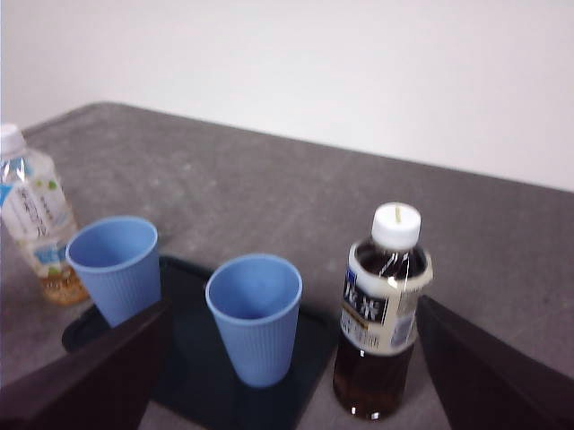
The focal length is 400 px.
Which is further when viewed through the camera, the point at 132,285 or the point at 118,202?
the point at 118,202

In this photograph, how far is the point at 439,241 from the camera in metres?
0.565

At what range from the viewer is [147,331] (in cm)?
10.3

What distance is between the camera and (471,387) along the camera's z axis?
0.298ft

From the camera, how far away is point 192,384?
388 millimetres

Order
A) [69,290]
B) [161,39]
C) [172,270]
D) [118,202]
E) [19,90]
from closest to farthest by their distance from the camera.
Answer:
[69,290] → [172,270] → [118,202] → [161,39] → [19,90]

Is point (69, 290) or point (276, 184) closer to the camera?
point (69, 290)

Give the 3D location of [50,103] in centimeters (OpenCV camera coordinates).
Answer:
(-64.6, -29.3, 107.8)

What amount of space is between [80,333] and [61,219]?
0.409ft

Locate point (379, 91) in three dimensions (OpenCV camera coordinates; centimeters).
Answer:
(15.0, -21.4, 71.1)

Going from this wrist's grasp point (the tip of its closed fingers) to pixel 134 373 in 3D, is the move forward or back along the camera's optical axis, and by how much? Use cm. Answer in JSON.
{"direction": "back", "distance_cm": 2.5}

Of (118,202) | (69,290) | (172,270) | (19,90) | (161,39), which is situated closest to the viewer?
(69,290)

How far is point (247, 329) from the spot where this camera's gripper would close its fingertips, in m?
0.210

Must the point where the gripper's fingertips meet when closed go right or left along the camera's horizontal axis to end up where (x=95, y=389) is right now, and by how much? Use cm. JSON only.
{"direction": "left", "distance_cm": 4.2}

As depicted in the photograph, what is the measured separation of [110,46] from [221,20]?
302 mm

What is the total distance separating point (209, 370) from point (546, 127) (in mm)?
604

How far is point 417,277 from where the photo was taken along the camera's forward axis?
0.270 meters

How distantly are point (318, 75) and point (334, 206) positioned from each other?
0.265 metres

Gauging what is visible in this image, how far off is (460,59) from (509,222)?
0.262 metres

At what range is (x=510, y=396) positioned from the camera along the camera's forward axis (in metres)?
0.077

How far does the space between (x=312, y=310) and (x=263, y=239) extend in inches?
5.75

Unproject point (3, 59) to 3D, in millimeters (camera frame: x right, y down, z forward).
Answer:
(-765, -406, 1058)

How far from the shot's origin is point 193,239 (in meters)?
0.571

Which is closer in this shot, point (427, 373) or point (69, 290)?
point (427, 373)

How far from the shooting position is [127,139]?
0.835 meters

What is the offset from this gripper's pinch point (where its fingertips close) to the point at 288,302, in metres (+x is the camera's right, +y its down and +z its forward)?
(-0.006, 0.052, 0.248)

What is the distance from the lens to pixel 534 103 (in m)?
0.622
